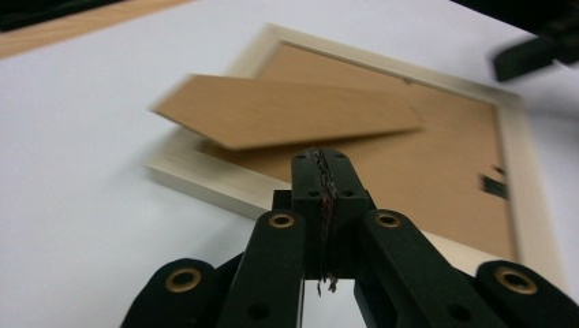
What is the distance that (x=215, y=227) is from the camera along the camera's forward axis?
0.604 feet

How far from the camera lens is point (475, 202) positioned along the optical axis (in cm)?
20.9

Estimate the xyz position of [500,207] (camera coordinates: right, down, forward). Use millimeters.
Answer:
(150, 30, 209)

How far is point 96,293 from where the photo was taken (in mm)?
155

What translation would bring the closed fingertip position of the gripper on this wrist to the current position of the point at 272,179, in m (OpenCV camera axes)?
(-0.021, 0.002, 0.078)

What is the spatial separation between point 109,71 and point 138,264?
0.18 meters

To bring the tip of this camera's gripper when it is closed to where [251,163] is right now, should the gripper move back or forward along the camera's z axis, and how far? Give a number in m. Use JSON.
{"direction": "forward", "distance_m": 0.084}

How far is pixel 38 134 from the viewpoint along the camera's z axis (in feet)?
0.70

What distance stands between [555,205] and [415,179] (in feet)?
0.36

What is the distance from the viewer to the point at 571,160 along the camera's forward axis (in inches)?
9.96

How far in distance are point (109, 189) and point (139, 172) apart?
2.1 cm

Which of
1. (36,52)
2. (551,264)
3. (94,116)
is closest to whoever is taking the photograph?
(551,264)

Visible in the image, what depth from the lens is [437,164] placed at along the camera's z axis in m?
0.23

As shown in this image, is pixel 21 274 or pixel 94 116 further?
pixel 94 116

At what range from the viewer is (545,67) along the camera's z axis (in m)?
0.24

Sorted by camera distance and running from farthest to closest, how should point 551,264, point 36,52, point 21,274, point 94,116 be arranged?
point 36,52 → point 94,116 → point 551,264 → point 21,274

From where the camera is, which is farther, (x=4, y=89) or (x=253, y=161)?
(x=4, y=89)

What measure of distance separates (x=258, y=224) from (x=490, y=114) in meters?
0.29

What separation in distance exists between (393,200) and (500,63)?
15.5 cm

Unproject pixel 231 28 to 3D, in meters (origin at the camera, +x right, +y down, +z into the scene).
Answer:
(-0.065, -0.151, 0.327)

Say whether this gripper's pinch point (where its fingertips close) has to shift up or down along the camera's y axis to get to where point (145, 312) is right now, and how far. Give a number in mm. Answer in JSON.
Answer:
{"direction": "down", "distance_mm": 18}

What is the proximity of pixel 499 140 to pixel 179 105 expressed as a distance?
25.6cm

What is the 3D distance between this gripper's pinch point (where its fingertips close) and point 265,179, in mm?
81

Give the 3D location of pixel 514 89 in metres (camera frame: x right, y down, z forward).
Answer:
(0.237, -0.079, 0.310)

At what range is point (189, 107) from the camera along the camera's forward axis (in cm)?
16.2

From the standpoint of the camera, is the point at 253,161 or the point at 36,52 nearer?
the point at 253,161

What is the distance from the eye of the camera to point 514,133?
25.7cm
